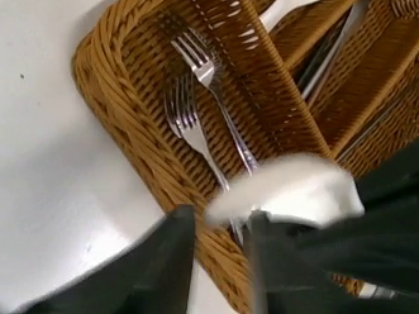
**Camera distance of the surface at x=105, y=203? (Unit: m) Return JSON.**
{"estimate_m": 0.334}

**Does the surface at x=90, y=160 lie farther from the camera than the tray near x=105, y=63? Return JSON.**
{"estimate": true}

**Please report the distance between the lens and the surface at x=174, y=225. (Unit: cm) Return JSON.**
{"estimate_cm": 12.5}

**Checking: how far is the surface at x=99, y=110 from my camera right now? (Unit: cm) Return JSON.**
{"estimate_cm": 31.5}

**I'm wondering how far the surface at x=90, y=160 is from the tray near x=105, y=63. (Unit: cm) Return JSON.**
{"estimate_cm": 8.2}

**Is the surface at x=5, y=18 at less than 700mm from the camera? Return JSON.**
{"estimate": true}

